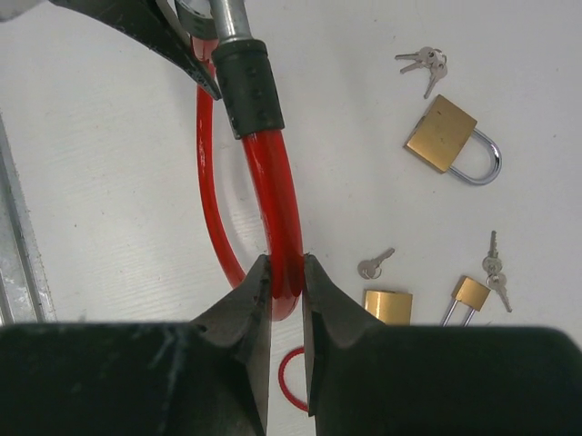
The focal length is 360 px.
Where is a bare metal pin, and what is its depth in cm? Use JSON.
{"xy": [228, 21], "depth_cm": 11.0}
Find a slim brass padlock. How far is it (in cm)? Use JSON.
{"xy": [471, 294], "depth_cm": 35.8}
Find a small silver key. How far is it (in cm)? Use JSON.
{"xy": [375, 265], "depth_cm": 36.2}
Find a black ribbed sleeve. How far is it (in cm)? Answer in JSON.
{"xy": [245, 86], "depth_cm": 10.9}
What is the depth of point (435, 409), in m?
0.030
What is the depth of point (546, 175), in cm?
38.1
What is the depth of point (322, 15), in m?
0.374
